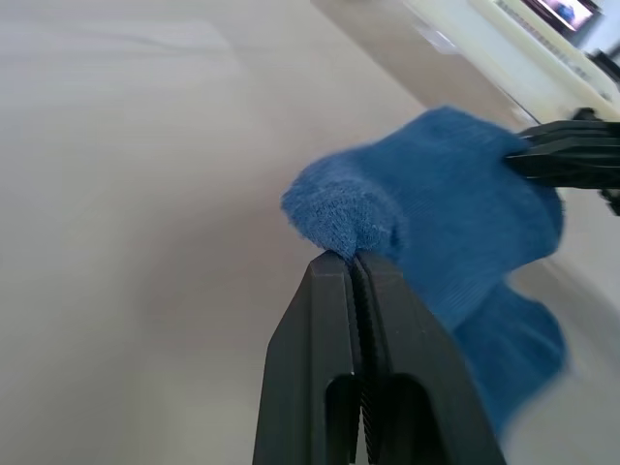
From point 316,238, how far is point 213,69, in cm? Number only.
=> 18.4
I need to know: is point 450,349 over 12 cm from the camera? Yes or no?
=> no
distance from camera to point 213,69, in cm? Number only.
=> 23.7
Looking at this photo, would you say point 493,246 is nearer to the camera than point 145,46? Yes or no?
=> yes
Which is the more distant of point 316,238 and point 313,278?
=> point 316,238
Point 145,46 to point 595,139, how far, in cm? Number only.
=> 24.8
distance camera point 595,139
(Unit: cm) Number only.
=> 19.2
Distance from point 313,278 to point 450,349, in cm? Number only.
=> 2.8
